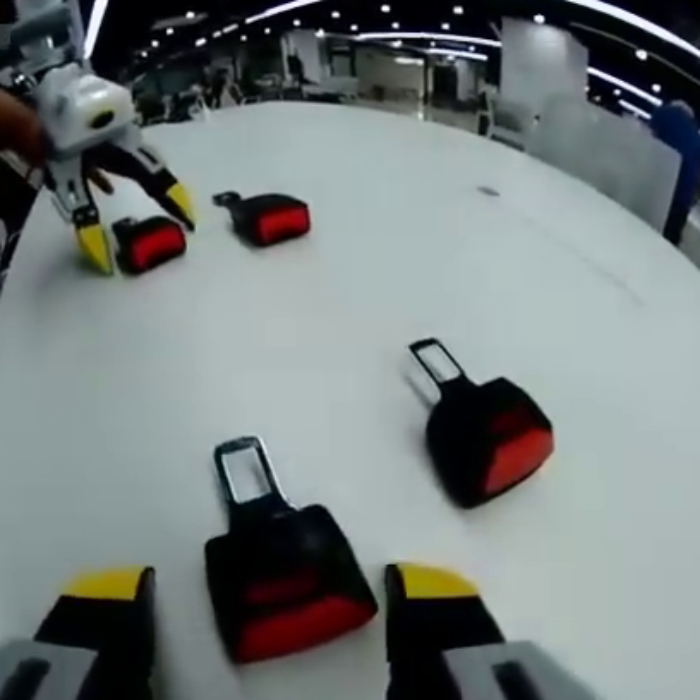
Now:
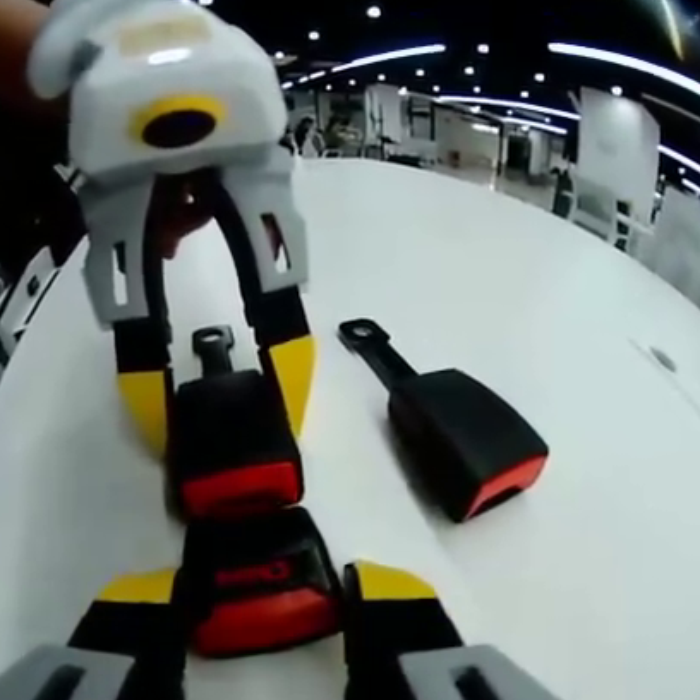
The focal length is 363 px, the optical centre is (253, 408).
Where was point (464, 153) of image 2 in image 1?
[387, 86]
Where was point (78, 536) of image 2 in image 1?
[73, 298]
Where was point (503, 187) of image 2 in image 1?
[431, 115]
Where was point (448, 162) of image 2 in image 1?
[371, 95]
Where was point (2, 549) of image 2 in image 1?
[28, 322]
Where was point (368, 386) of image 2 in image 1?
[224, 216]
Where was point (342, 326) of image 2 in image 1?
[214, 196]
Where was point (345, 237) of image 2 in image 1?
[231, 158]
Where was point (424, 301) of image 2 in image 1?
[274, 179]
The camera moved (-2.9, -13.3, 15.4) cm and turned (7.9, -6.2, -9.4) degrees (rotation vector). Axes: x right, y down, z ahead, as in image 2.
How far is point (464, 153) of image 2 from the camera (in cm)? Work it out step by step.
Same point in image 1: (387, 86)
Lens distortion: too large to triangulate
Depth by eye ≈ 381.0 cm
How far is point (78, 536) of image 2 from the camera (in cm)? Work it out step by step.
Same point in image 1: (73, 298)
Lens distortion: too large to triangulate
Depth by eye ≈ 14.3 cm
